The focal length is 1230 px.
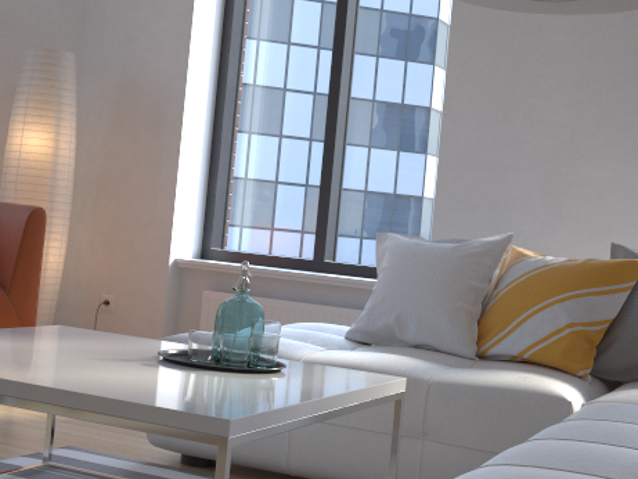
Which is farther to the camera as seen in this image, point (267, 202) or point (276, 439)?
point (267, 202)

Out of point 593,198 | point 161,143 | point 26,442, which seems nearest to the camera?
point 26,442

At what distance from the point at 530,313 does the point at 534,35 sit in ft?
5.62

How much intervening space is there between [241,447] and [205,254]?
257cm

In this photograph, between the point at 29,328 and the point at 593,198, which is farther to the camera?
the point at 593,198

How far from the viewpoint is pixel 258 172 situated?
6.39 metres

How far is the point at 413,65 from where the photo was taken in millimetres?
6111

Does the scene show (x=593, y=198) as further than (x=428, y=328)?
Yes

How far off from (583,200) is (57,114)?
2.41 meters

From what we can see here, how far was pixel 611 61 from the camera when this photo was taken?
532 centimetres

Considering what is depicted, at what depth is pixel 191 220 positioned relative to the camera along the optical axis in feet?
20.4

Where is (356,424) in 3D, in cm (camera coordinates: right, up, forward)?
(11, -55, 373)

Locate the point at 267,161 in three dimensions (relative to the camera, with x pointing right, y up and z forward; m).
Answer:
(-0.27, 0.41, 6.38)

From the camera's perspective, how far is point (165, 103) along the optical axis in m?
6.07

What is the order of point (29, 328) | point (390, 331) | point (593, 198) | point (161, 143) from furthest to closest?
point (161, 143), point (593, 198), point (390, 331), point (29, 328)

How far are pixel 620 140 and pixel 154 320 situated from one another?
235 cm

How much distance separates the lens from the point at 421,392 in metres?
3.68

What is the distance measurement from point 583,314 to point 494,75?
5.49 ft

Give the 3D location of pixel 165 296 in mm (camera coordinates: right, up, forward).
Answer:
(-758, -285, 6044)

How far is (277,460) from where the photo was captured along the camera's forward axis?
3.83 meters

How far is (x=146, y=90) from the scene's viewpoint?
612cm

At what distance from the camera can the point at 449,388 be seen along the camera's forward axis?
3.66m

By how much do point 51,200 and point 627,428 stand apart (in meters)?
3.50
